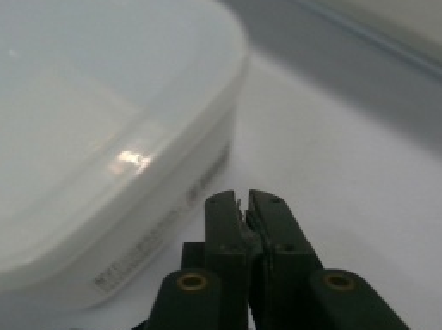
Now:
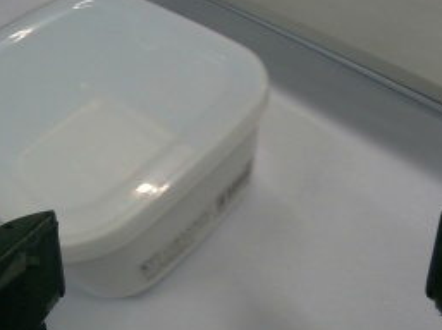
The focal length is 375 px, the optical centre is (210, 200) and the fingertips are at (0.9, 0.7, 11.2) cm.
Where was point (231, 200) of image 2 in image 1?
[205, 191]
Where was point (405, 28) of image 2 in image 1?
out of view
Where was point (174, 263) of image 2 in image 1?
[139, 269]
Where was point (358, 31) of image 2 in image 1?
out of view
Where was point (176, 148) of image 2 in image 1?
[141, 127]
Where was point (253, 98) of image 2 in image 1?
[231, 67]
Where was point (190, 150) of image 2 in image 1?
[158, 128]
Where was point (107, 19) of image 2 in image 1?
out of view
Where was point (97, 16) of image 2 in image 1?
out of view
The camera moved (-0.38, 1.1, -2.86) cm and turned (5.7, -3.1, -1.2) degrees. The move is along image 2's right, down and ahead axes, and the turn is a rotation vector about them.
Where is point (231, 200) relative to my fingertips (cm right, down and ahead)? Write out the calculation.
In image 1: (205, 191)
Lens distortion: small
Corrected for the turn = (205, 191) rotated by (-5.7, 3.1, 1.2) degrees = (225, 228)
Disparity in y = 228 - 200 = 28 px
Pixels from centre = 228 - 200 = 28 px
Depth = (focal length * move down - pixels from centre * move ahead) / disparity = (375 * 1.1 - 28 * (-2.86)) / 28 = (412.5 - (-80.08)) / 28 = 492.58 / 28 = 17.6 cm
Right of the camera = (x - centre x) * depth / focal length = (231 - 210) * 17.6 / 375 = 1.0 cm
Down from the camera = (y - centre y) * depth / focal length = (200 - 200) * 17.6 / 375 = 0.0 cm
From the fingertips = (right, down, depth) - fingertips = (1.0, 0.0, 17.6) - (0.9, 0.7, 11.2) = (0.1, -0.7, 6.4) cm
Would closing now pinch that exact spot? no
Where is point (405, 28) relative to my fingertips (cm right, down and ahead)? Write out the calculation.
In image 1: out of view, so can't triangulate
Depth ≈ 23.4 cm
Right of the camera ≈ 12.2 cm
Down from the camera ≈ -10.9 cm
From the fingertips = (right, down, depth) - fingertips = (12.2, -10.9, 23.4) - (0.9, 0.7, 11.2) = (11.3, -11.6, 12.2) cm
Would closing now pinch that exact spot? no
